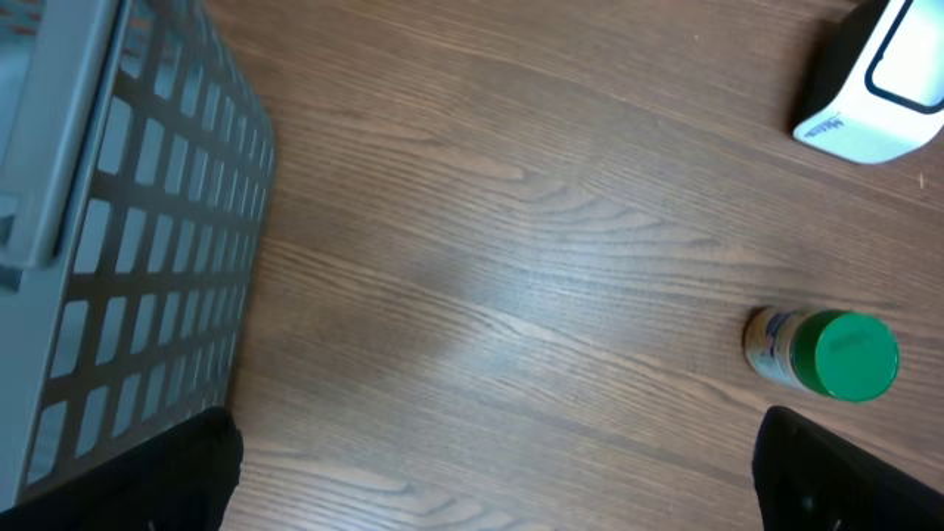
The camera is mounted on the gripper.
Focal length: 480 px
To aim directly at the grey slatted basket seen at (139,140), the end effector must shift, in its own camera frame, up.
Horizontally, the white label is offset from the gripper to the right.
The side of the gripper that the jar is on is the right.
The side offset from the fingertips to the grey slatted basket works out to 12.1 centimeters to the left.
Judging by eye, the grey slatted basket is 17.2 centimeters from the camera.
